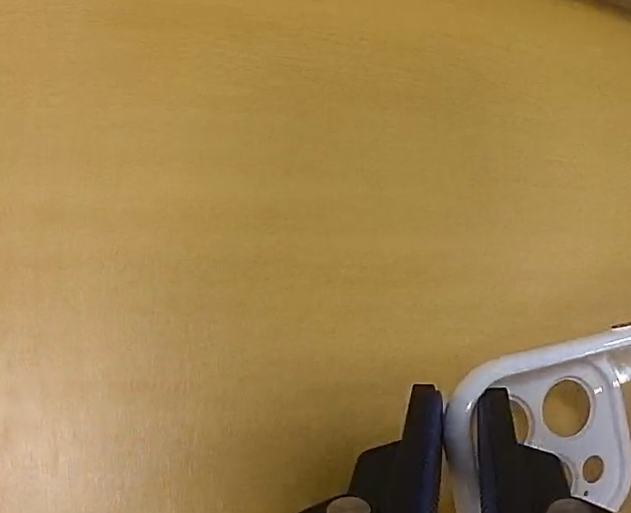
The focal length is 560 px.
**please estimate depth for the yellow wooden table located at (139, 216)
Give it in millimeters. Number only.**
144

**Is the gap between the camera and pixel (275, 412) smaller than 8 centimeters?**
no

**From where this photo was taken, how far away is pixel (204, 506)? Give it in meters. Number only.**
0.120

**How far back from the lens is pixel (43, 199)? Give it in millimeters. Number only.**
141

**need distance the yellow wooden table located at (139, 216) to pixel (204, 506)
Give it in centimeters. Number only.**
7.4

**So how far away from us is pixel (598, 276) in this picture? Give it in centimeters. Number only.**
16.5

